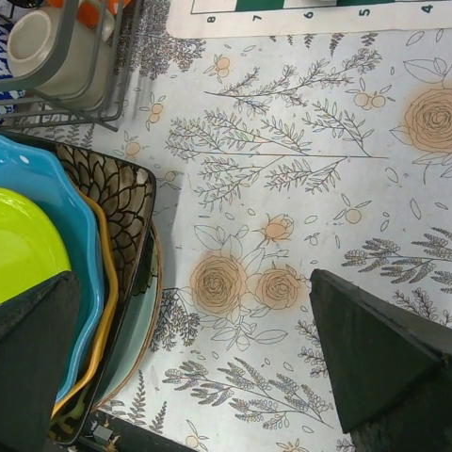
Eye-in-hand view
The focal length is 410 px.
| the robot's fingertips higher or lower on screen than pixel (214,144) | Lower |
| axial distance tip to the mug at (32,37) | 7.8 inches |
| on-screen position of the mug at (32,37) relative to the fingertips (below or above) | Above |
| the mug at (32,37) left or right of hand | Left |
